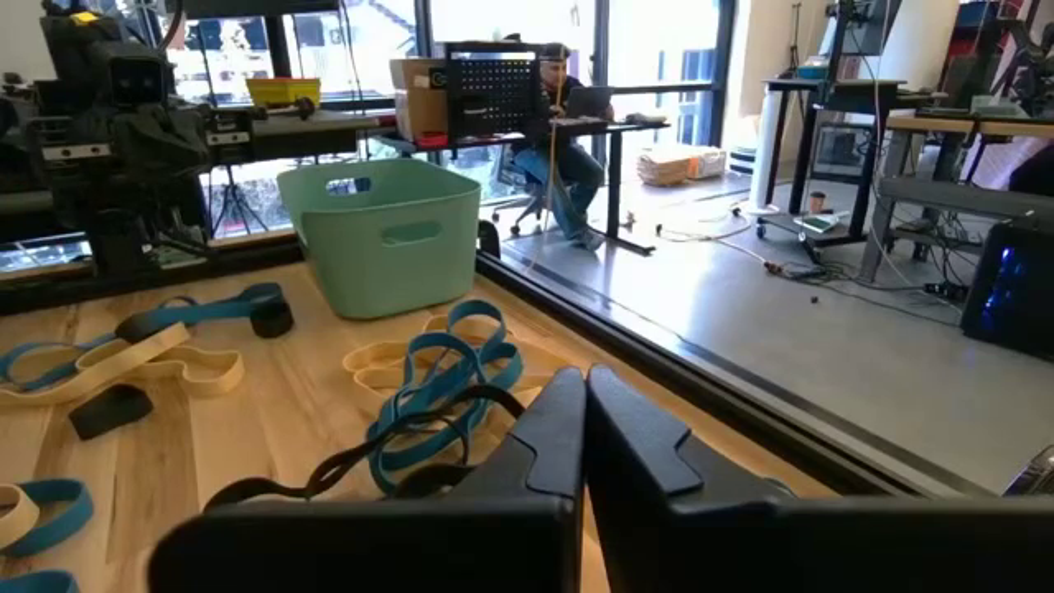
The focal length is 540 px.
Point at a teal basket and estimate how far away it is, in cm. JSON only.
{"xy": [382, 213], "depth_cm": 48.3}
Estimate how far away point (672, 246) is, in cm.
346.2
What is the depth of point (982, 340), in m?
2.286
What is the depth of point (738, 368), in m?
2.116
